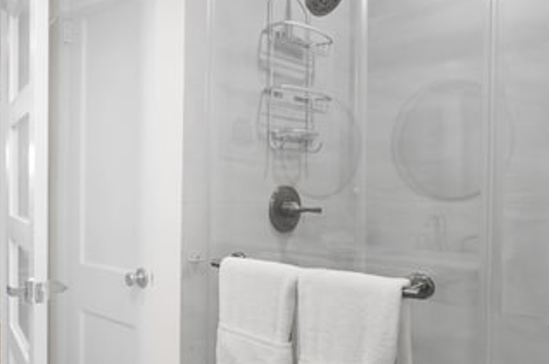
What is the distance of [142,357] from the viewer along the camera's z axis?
1.81 m

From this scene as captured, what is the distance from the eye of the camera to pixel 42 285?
1490 mm

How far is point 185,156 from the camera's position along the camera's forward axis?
1561 millimetres

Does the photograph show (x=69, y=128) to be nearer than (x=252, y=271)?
No

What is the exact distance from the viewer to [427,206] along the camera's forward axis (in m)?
1.15

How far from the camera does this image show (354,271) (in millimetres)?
1205

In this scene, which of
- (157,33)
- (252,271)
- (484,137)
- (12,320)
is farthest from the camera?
(12,320)

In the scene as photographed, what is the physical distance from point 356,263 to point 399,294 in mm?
159

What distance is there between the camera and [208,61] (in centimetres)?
158

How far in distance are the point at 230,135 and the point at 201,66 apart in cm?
24

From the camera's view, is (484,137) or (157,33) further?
(157,33)

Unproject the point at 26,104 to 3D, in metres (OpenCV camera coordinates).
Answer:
(-0.81, -0.25, 1.66)

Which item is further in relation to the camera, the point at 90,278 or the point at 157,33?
the point at 90,278

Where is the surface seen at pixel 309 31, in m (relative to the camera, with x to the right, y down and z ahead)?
(0.10, -0.40, 1.33)

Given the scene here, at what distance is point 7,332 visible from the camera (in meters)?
2.13

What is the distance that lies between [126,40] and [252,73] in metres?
0.72

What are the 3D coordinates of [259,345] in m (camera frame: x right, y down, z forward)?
(-0.04, 0.43, 1.31)

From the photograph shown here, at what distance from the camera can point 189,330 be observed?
1572mm

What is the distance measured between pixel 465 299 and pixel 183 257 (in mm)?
840

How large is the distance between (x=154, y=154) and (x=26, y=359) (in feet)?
2.68

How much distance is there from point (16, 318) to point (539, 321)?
1.83m

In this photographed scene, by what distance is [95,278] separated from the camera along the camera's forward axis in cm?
205

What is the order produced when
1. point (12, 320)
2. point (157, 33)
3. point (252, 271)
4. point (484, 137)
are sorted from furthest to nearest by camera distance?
1. point (12, 320)
2. point (157, 33)
3. point (252, 271)
4. point (484, 137)
